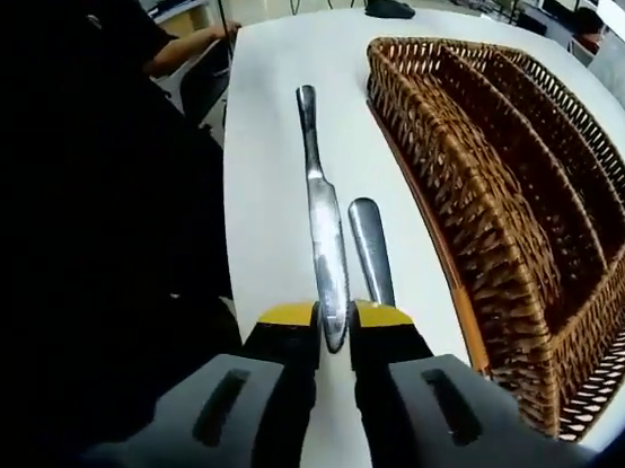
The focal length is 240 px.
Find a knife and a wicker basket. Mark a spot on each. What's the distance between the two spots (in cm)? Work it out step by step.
Knife: at (326, 235), depth ≈ 14.2 cm
Wicker basket: at (512, 202), depth ≈ 13.8 cm
Offset in the image plane ≈ 13.8 cm
Depth offset = 14.2 - 13.8 = 0.4 cm
Distance = √(offset in the image plane² + depth offset²) = √(13.8² + 0.4²) = 13.8 cm
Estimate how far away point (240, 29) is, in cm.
36.5
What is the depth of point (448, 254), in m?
0.129
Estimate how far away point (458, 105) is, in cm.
19.5
